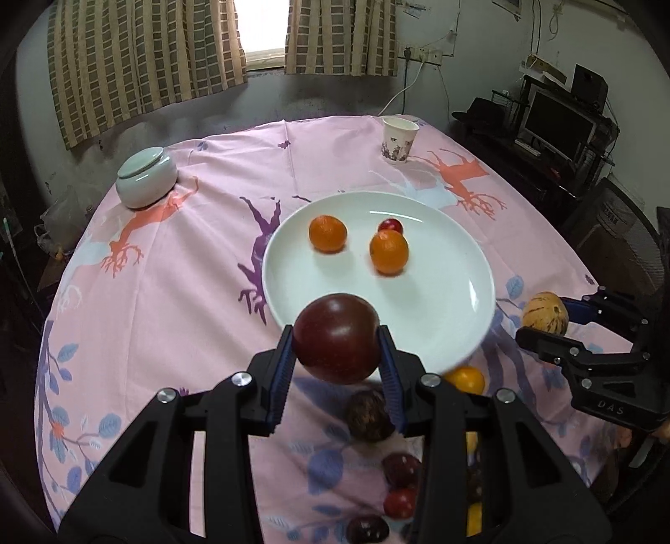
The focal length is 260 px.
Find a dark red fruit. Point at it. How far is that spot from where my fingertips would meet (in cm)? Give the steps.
Where the fingertips would meet: pixel (334, 332), depth ≈ 13.1 cm
Dark red fruit: pixel (337, 338), depth ≈ 10.1 cm
Ahead = object depth − fingertip depth = 10.1 − 13.1 = -3.0 cm
Right of the fingertips ≈ 0.1 cm
Down from the fingertips ≈ -0.5 cm
Distance = √(ahead² + right² + down²) = √((-3.0)² + 0.1² + (-0.5)²) = 3.0 cm
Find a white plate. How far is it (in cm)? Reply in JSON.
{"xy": [440, 301], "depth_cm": 26.5}
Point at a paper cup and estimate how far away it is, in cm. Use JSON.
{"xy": [398, 139], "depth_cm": 43.0}
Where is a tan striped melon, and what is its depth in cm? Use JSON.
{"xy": [545, 313], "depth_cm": 12.9}
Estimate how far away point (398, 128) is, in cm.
40.9
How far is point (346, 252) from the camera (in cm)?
30.9
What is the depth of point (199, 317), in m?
0.248
